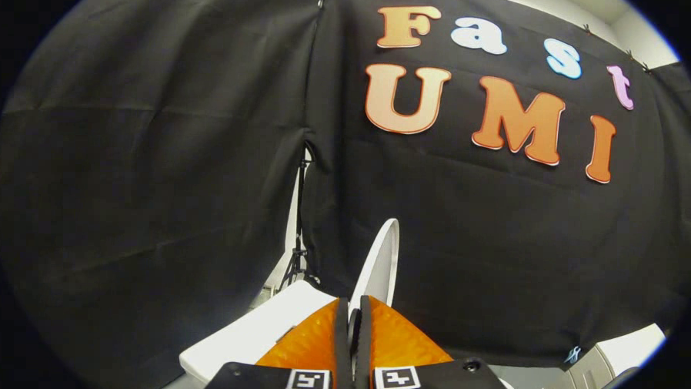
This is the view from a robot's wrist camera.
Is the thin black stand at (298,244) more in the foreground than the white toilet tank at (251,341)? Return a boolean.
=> False
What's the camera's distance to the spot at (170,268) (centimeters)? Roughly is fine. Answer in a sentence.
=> Seen from the camera, the spot at (170,268) lies at a depth of 64 cm.
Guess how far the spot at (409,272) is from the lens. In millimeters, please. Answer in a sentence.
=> From the viewpoint of this photo, the spot at (409,272) is 1061 mm away.
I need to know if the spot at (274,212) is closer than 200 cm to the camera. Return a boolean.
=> True
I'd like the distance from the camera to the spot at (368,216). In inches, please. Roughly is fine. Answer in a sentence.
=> From the viewpoint of this photo, the spot at (368,216) is 45 in away.
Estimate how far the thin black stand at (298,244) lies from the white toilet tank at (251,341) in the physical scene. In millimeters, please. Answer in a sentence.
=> As the crow flies, the white toilet tank at (251,341) to the thin black stand at (298,244) is 1025 mm.
